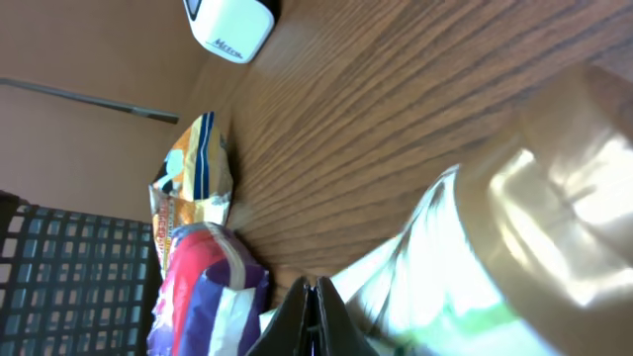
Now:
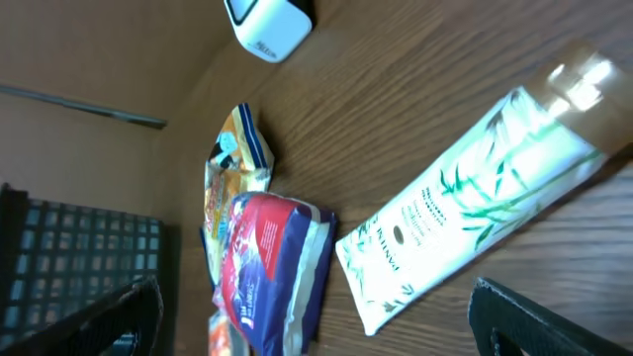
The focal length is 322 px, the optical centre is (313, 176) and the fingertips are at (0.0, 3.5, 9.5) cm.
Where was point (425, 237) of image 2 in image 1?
out of view
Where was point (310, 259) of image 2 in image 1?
[227, 335]
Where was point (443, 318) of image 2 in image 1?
out of view
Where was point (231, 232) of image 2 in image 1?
[165, 276]
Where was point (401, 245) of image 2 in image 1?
out of view
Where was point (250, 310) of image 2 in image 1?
out of view
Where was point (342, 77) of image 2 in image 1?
[294, 87]
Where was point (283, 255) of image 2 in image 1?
[188, 331]
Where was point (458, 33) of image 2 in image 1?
[418, 30]
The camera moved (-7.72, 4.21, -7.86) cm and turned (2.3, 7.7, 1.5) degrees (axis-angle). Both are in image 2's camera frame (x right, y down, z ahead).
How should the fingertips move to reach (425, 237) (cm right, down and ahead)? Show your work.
In image 1: out of view, so can't triangulate
Depth ≈ 18.4 cm
Right of the camera = (x − centre x) × depth ÷ focal length = (425 − 313) × 18.4 ÷ 322 = 6.4 cm
Down from the camera = (y − centre y) × depth ÷ focal length = (237 − 176) × 18.4 ÷ 322 = 3.5 cm
Offset = (right, down, depth) − fingertips = (6.4, 3.5, 18.4) − (0.0, 3.5, 9.5) = (6.4, 0.0, 8.9) cm
Is that point where the fingertips would close? no
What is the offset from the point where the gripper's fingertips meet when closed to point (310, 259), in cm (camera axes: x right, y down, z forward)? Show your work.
In image 1: (227, 335)
Lens distortion: small
Corrected for the turn = (227, 335) rotated by (-2.3, -7.7, -1.5) degrees = (181, 362)
Shift in x = 181 − 310 = -129 px
Pixels from centre = 181 − 313 = -132 px
Depth = (focal length × move right − pixels from centre × move ahead) ÷ shift = (322 × (-7.72) − (-132) × (-7.86)) ÷ (-129) = (-2485.84 − 1037.52) ÷ (-129) = -3523.36 ÷ (-129) = 27.3 cm
Right of the camera = (x − centre x) × depth ÷ focal length = (310 − 313) × 27.3 ÷ 322 = -0.3 cm
Down from the camera = (y − centre y) × depth ÷ focal length = (259 − 176) × 27.3 ÷ 322 = 7.0 cm
Offset = (right, down, depth) − fingertips = (-0.3, 7.0, 27.3) − (0.0, 3.5, 9.5) = (-0.3, 3.5, 17.8) cm
Is that point where the fingertips would close? no
